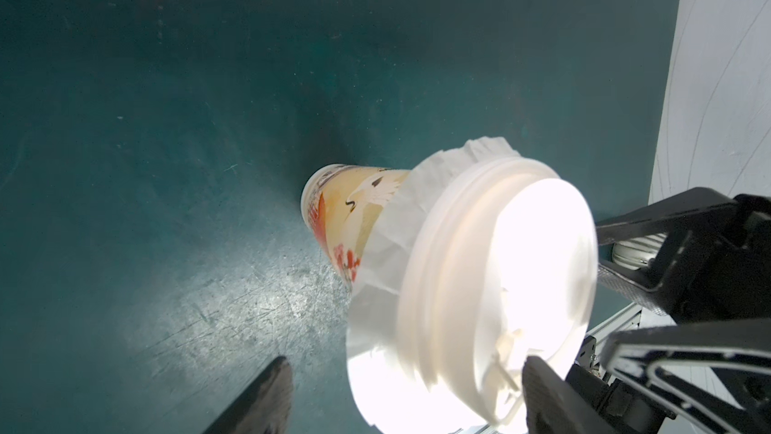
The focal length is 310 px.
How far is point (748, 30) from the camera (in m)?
0.46
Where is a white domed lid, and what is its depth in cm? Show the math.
Position in the image: (493, 282)
Edge pixels: (447, 391), (557, 177)
Size in the image = √((557 - 447)² + (391 - 177)²) = 241 px
True size ≈ 7.4 cm
Depth = focal length · true size / size in the image = 310 · 7.4 / 241 = 9.5 cm
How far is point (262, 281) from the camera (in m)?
0.23
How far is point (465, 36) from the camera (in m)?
0.29
